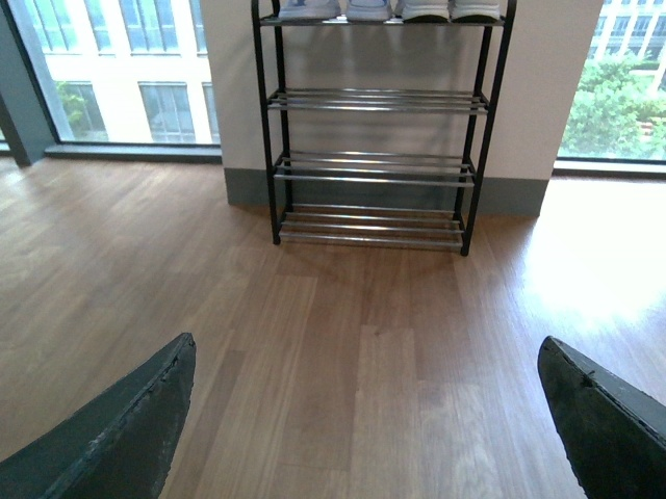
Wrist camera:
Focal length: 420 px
Out of point <335, 368> and point <406, 239>, closest to the camera is point <335, 368>.
Out of point <118, 243> and point <389, 391>, closest to the camera is point <389, 391>.
Measured in 3D, the distance from point <118, 243> to point <97, 220> is 0.175 m.
Going straight from point <335, 368> to point <80, 244> covers 0.801 m.
